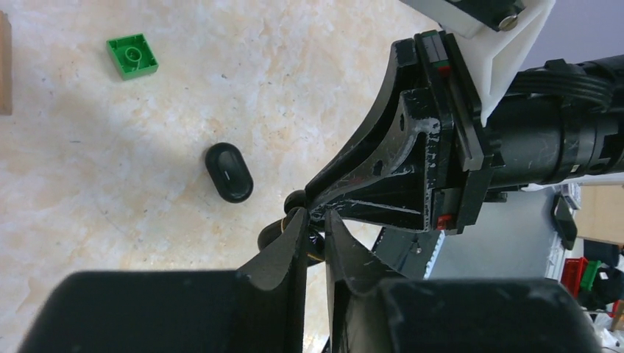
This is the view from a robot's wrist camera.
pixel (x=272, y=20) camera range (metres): 0.394
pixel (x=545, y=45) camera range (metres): 0.583
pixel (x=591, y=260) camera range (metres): 2.549
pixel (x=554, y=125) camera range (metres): 0.138
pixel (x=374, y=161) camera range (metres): 0.164
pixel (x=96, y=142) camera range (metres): 0.288
